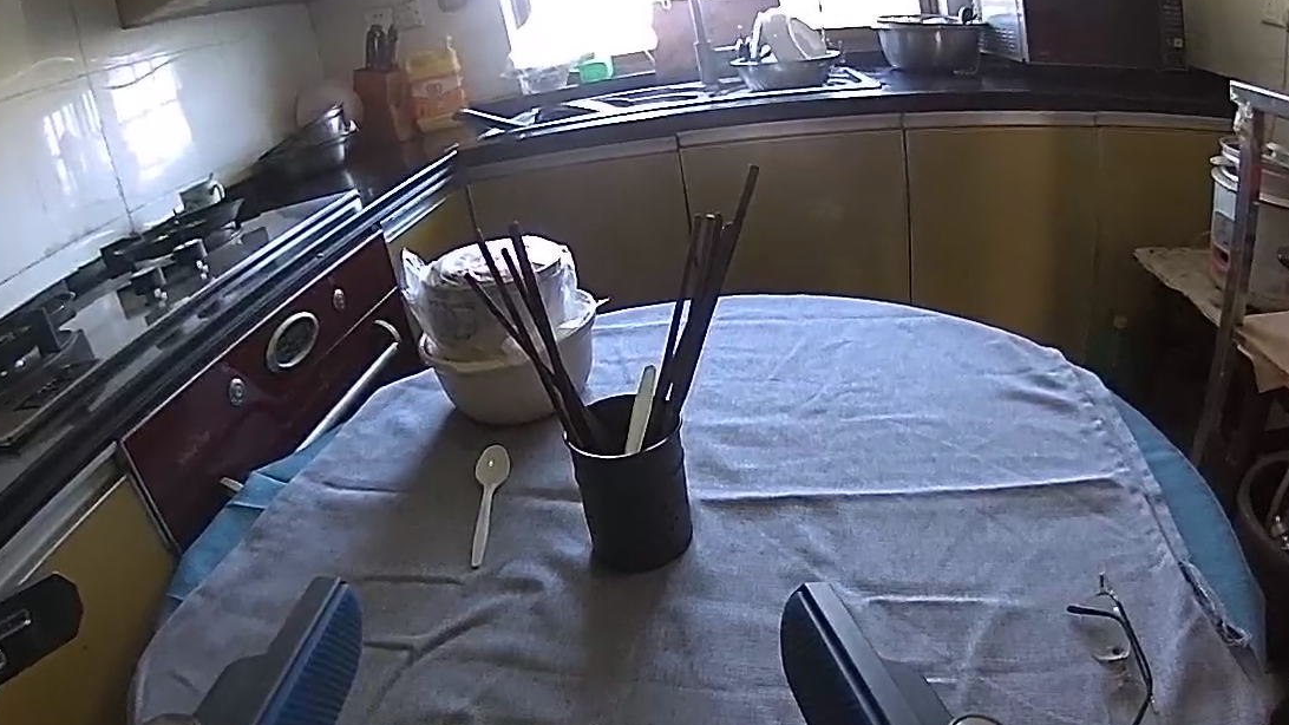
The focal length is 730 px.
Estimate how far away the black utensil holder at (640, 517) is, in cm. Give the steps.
Physical size: about 12.5 cm
Edge pixels: (614, 397), (653, 568)
Size in the image = sqrt((653 - 614)^2 + (568 - 397)^2) = 175 px
Distance = focal length * physical size / size in the image = 730 * 12.5 / 175 = 52.1 cm
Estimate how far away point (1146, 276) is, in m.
1.119
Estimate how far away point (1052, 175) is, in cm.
110.6
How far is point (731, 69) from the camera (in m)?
1.569
